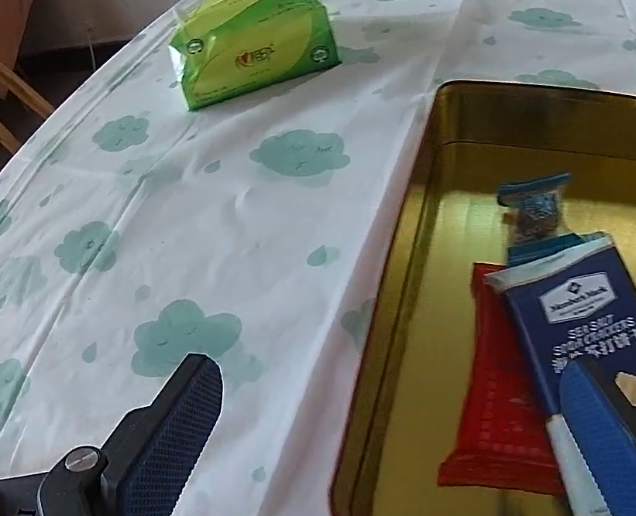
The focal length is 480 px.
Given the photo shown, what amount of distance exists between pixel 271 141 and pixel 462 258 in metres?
0.166

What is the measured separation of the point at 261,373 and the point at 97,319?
0.119 m

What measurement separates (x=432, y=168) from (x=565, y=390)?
17.9 cm

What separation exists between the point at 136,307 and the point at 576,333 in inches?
9.26

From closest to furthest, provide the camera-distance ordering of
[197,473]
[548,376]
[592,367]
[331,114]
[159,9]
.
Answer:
[592,367] < [548,376] < [197,473] < [331,114] < [159,9]

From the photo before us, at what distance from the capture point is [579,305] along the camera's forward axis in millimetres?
171

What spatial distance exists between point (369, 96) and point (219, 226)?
146 millimetres

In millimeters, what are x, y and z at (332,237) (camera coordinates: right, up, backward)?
(8, 11, -269)

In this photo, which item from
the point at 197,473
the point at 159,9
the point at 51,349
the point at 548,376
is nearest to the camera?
the point at 548,376

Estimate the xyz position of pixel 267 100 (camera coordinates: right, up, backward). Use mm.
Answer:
(-42, 123, -362)

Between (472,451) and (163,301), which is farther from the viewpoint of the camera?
(163,301)

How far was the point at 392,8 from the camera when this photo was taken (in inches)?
16.76

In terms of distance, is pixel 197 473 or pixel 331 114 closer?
pixel 197 473

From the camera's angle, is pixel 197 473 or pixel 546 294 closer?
pixel 546 294

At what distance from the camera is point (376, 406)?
0.203m

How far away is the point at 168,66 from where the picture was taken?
45.3 centimetres

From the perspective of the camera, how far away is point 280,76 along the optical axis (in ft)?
1.212

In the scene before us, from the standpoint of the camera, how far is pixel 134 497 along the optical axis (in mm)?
72

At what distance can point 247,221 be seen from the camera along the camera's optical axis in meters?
0.292

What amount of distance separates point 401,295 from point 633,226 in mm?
139

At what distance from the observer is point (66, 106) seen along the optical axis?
466mm

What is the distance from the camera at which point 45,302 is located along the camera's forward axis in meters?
0.295

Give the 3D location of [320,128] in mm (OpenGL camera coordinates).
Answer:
(0, 91, -329)
